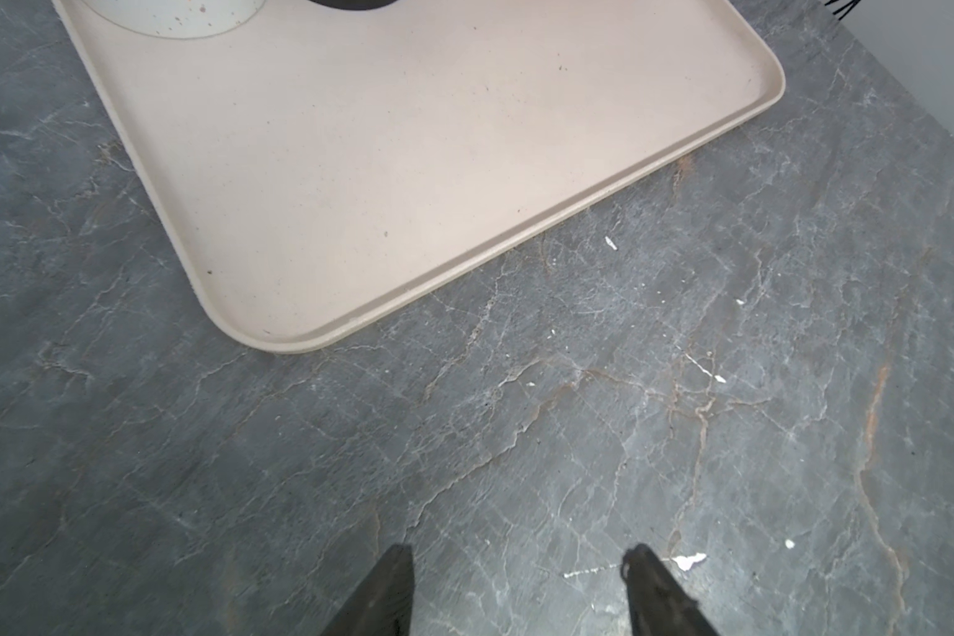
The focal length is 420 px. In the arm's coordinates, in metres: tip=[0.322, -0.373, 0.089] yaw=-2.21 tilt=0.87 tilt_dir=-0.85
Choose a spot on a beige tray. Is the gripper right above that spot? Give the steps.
Beige tray: at (353, 154)
Going straight down, the gripper lands at: (467, 538)
Error right in the image ≈ -0.066 m
Error up in the image ≈ 0.165 m
Image right, in the arm's axes = (cos(yaw), sin(yaw)) = (cos(-2.21), sin(-2.21)) = (-0.597, -0.803)
Image up, in the arm's axes = (-sin(yaw), cos(yaw)) = (0.803, -0.597)
Move = error right × image right + error up × image up = -0.066 × (-0.597, -0.803) + 0.165 × (0.803, -0.597) = (0.172, -0.046) m
New position = tip + move = (0.322, -0.373) + (0.172, -0.046) = (0.494, -0.419) m
Distance to move = √(0.172² + (-0.046)²) = 0.178 m
Lined up (within 0.02 m)? 0.178 ≥ 0.02, so no
